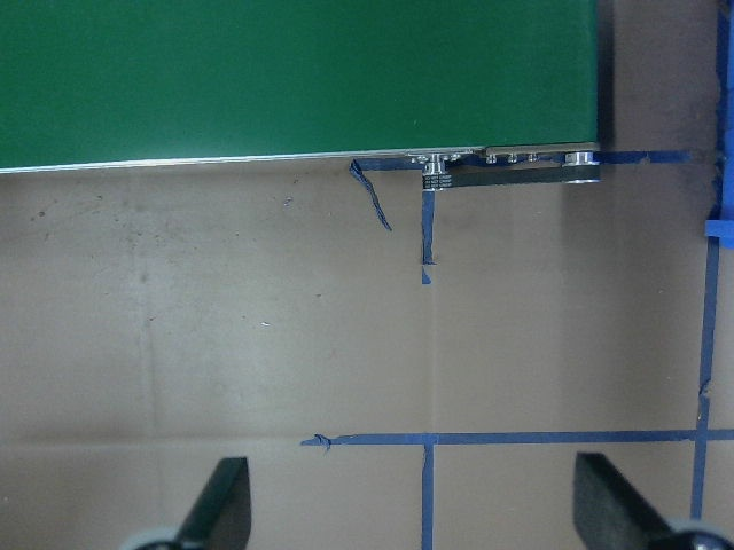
* **the spot at column 320, row 461 camera range:** 47.6cm.
* **range the spot at column 419, row 141 to the spot at column 276, row 185:** 13.8cm.
* **the spot at column 202, row 520 distance to camera:** 11.3cm.
* **spatial distance the spot at column 352, row 99 to the spot at column 700, row 440:** 41.4cm.
